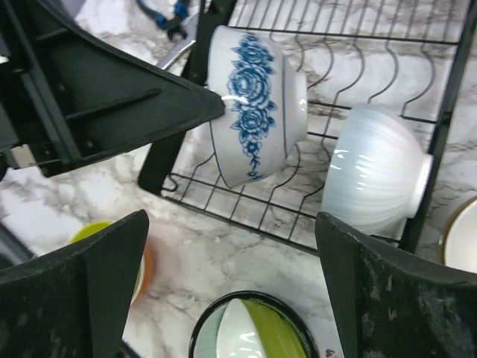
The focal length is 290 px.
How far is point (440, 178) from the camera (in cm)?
29.9
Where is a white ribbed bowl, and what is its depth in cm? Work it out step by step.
Location: (376, 171)
Edges: (332, 156), (425, 187)
Apparent span = sqrt((425 - 332)^2 + (187 - 156)^2) = 98 px
Real span ≈ 7.4 cm
Depth = focal length * real span / apparent span = 290 * 7.4 / 98 = 21.9 cm
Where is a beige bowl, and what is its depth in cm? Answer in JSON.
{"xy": [463, 239], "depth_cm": 22.2}
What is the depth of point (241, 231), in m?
0.358
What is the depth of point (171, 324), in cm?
36.0
